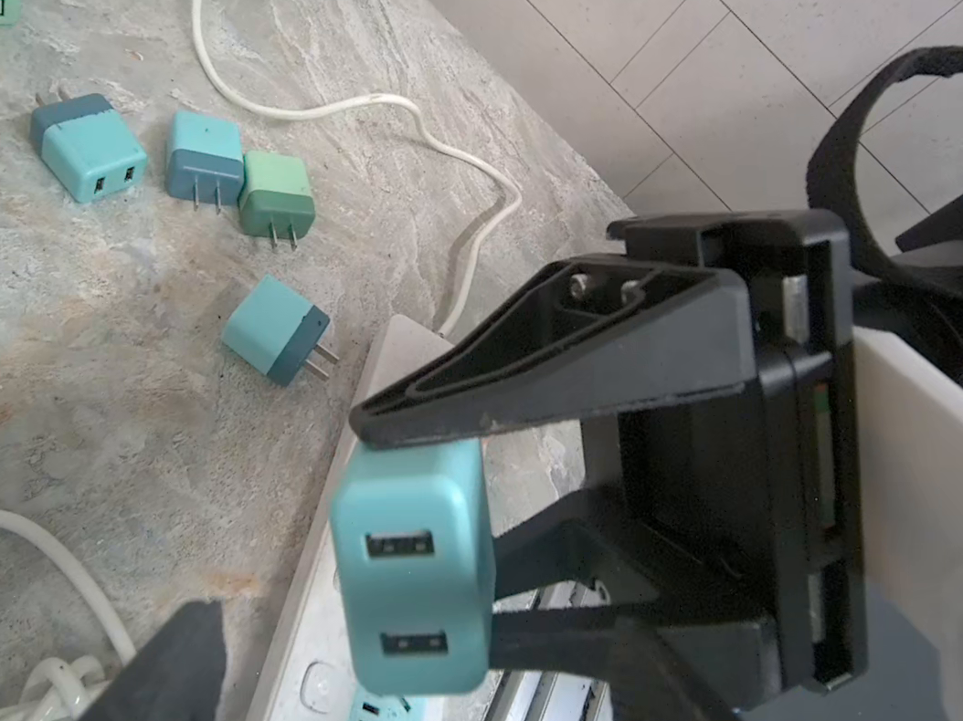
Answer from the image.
Counting pixel columns from the left edge, does the blue cube socket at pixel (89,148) come before the middle column?
(a) yes
(b) no
(a) yes
Compared with the spot now at the image centre, does the blue cube socket slip out of the picture earlier or later when the camera turns left?
(a) earlier
(b) later
(b) later
Suppose the lens is sharp at the distance of the blue cube socket. Is the blue square socket block at pixel (411,528) blurry from being in front of the focus or behind the focus?
(a) behind the focus
(b) in front of the focus
(b) in front of the focus
Were both items moved onto the same ray from the camera without changing their distances, which would be the occluded one, the blue square socket block at pixel (411,528) or the blue cube socket?
(a) the blue square socket block
(b) the blue cube socket
(b) the blue cube socket
